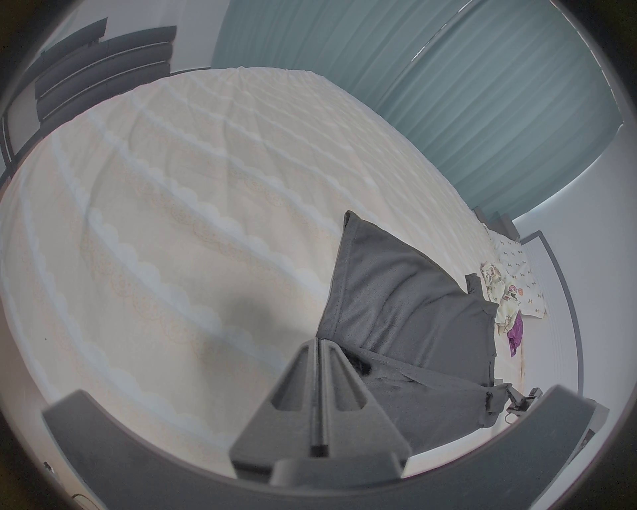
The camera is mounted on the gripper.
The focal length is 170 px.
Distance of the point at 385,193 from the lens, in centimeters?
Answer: It's about 31.7 cm away.
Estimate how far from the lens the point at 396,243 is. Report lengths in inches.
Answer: 9.8 in, roughly.
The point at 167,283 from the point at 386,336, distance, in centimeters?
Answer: Just about 21.0 cm.
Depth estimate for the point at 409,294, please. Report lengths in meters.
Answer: I'd say 0.218 m.
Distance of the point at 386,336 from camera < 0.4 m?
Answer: Yes.
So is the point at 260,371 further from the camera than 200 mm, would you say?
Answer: No.
